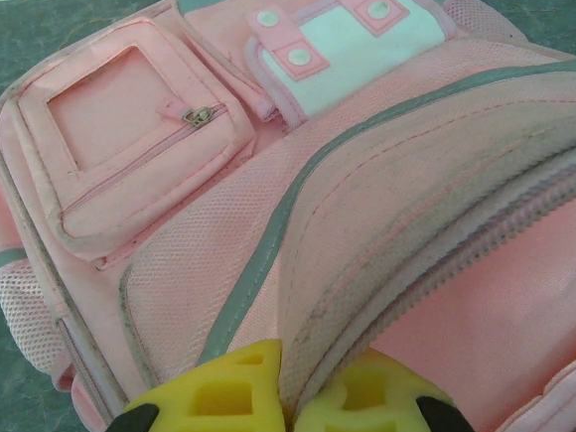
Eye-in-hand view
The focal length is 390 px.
Q1. distance from camera to point (422,179)? Roughly is fine. Answer in a sentence.
A1. Point (422,179) sits about 7 cm away.

Q2. which of point (33,345) and the main zip @ (497,232) does the camera see from farther away
Answer in a sentence.
A2. Point (33,345) is further away.

Q3. How far away does point (69,21) sit from the point where this was shot? Roughly is fine. Answer in a sentence.
A3. The depth is 42 cm.

Q4. Find the depth of point (90,68). Roughly is fine. Tell me briefly.
A4. About 25 cm from the camera.

